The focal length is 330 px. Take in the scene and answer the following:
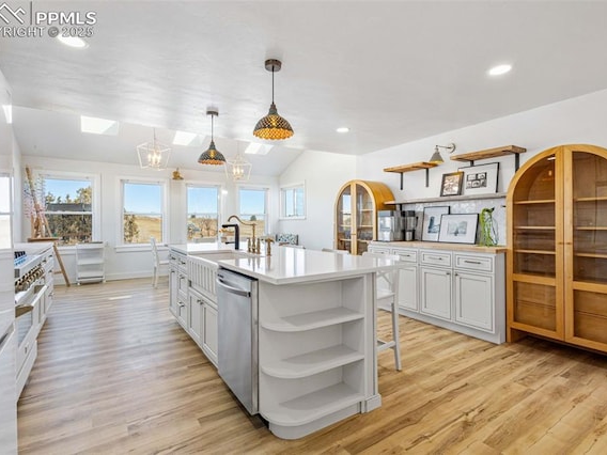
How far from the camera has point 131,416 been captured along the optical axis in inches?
83.6

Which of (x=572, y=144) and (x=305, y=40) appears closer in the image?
(x=305, y=40)

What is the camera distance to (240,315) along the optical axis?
6.95ft

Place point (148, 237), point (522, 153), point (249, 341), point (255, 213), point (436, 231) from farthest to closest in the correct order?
1. point (255, 213)
2. point (148, 237)
3. point (436, 231)
4. point (522, 153)
5. point (249, 341)

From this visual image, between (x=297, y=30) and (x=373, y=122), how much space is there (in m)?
2.07

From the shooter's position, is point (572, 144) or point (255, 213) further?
point (255, 213)

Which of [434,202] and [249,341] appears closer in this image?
[249,341]

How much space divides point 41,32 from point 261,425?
9.30ft

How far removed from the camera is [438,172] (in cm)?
447

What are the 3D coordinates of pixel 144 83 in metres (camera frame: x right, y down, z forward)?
(-1.37, -1.24, 2.85)

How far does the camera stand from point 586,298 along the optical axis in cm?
293

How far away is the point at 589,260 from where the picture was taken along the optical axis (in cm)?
297

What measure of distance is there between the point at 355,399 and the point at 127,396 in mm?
1613

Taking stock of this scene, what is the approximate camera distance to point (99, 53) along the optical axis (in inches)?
92.5

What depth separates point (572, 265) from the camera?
297 cm

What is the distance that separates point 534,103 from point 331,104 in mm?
2053

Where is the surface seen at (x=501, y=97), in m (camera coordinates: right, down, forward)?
(1.94, -1.27, 3.20)

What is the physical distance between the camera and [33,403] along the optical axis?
7.43 ft

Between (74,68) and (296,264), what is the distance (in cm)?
232

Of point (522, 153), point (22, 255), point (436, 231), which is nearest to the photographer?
point (22, 255)

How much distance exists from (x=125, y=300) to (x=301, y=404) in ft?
13.7

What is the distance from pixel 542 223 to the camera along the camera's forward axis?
3324 mm

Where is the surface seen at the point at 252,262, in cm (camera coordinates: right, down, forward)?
(-38, 26, 247)
